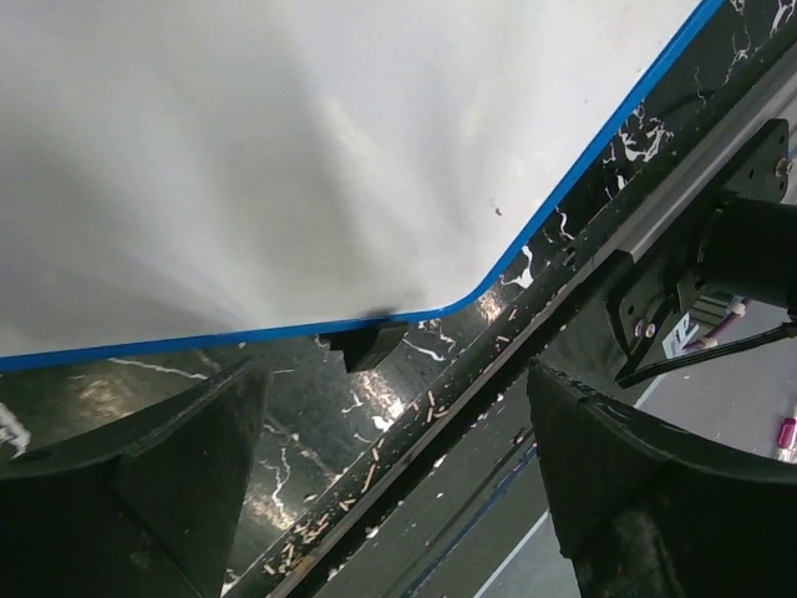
the whiteboard seen at column 233, row 168 separation from fingertips	8 centimeters
